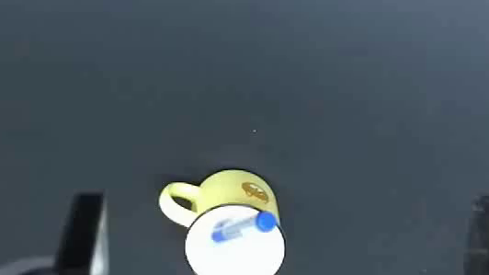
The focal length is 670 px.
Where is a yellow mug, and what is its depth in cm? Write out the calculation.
Position in the image: (233, 186)
Endpoints: (159, 201), (273, 194)
Size in pixels = sqrt((273 - 159)^2 + (201 - 194)^2) = 114 px
Real size: about 11.5 cm
Depth = focal length * real size / size in pixels = 670 * 11.5 / 114 = 67.6 cm
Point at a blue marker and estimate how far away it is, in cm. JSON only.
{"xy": [261, 223], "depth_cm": 58.5}
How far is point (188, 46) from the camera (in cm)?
64.5
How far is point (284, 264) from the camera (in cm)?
73.5
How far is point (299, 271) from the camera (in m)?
0.738
